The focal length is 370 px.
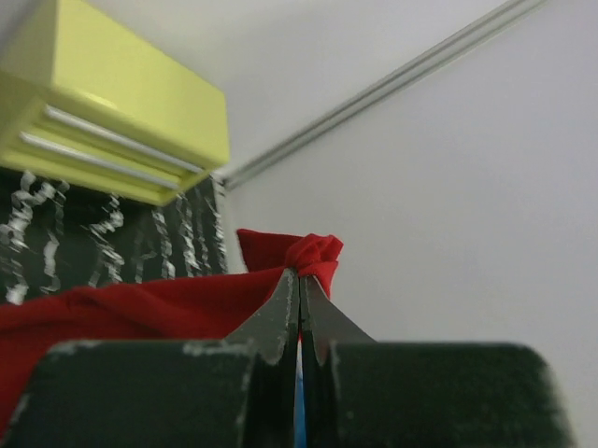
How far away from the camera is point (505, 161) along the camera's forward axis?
61.9cm

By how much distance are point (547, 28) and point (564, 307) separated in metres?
0.474

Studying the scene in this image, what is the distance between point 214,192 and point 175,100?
0.340m

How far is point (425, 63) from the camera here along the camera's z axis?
71.3cm

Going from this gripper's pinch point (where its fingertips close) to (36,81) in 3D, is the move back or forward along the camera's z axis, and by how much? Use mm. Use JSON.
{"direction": "forward", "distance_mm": 263}

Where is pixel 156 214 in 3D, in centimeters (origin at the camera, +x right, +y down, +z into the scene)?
(-27.2, -2.6, 68.0)

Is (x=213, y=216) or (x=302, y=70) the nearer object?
(x=302, y=70)

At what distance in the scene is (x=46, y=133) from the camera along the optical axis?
462 millimetres

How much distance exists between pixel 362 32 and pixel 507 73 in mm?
271

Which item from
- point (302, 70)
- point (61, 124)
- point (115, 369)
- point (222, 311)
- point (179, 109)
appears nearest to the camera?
point (115, 369)

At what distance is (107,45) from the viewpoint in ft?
1.504

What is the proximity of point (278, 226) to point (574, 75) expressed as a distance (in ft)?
1.994

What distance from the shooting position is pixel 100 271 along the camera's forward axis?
54.4 centimetres

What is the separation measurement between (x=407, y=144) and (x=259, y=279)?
0.618m

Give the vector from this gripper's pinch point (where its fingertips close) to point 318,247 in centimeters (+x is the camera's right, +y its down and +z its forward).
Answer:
(0.8, -1.1, 0.7)

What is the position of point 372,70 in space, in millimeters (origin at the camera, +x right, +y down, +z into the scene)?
(137, -311, 718)

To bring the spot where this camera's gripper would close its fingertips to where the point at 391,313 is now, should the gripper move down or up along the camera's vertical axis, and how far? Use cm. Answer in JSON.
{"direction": "down", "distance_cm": 13.6}

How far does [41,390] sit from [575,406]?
4.5cm

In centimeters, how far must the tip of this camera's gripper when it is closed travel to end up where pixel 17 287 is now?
46.1

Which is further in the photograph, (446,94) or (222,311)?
(446,94)

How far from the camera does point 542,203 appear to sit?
0.579 metres

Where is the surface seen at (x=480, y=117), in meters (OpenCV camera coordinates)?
(0.321, -0.200, 0.654)

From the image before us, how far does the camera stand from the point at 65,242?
0.517m

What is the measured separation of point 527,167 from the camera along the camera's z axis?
23.62 inches

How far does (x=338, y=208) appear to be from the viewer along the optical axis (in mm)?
766

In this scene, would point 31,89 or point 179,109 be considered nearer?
point 31,89

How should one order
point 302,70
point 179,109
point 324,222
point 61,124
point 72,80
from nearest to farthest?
point 72,80, point 61,124, point 179,109, point 302,70, point 324,222
